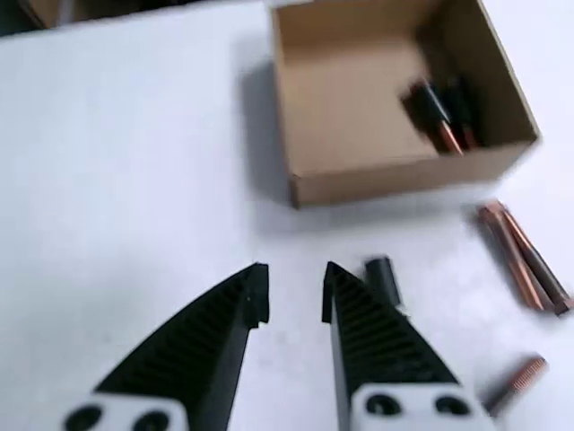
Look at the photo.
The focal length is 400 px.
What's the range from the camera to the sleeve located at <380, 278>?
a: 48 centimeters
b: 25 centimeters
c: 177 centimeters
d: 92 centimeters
b: 25 centimeters
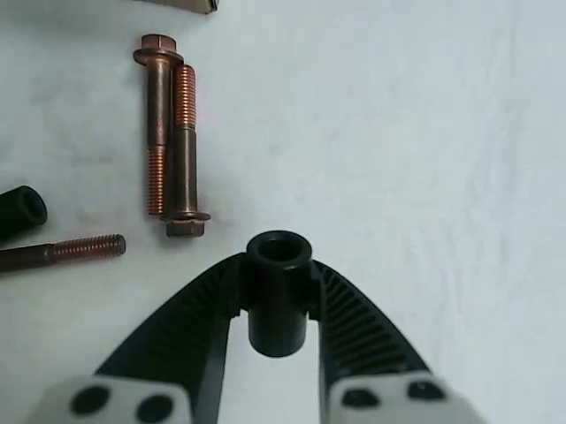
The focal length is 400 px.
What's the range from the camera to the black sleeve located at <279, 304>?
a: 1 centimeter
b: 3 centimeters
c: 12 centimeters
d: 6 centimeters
c: 12 centimeters
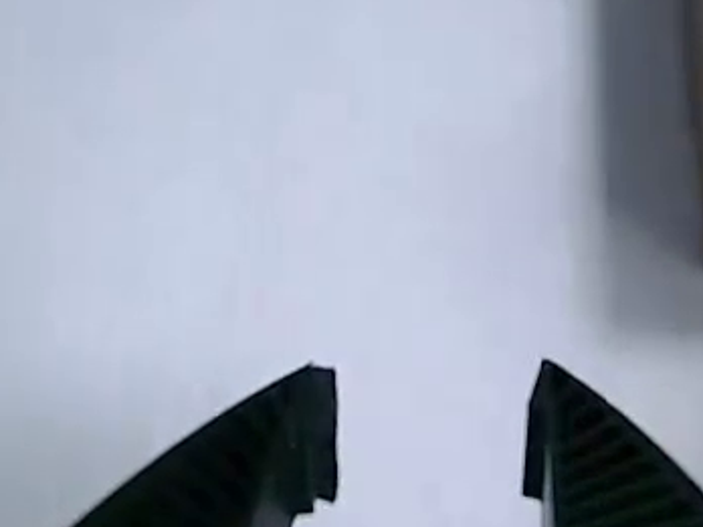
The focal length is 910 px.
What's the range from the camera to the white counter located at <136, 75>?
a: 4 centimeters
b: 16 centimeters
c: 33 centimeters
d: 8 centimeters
c: 33 centimeters
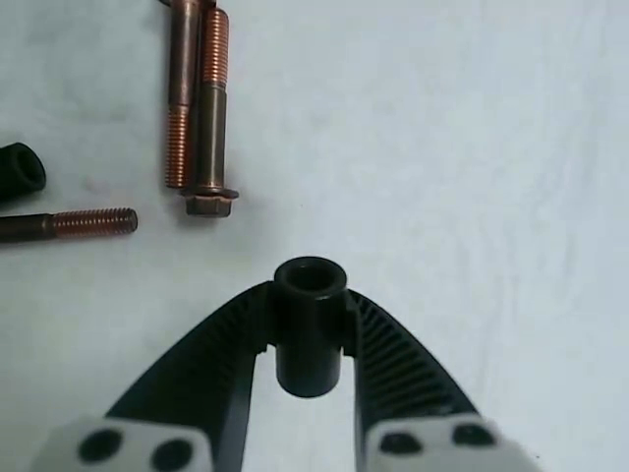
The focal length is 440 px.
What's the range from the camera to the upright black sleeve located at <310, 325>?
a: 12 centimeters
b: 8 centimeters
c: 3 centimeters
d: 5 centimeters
a: 12 centimeters
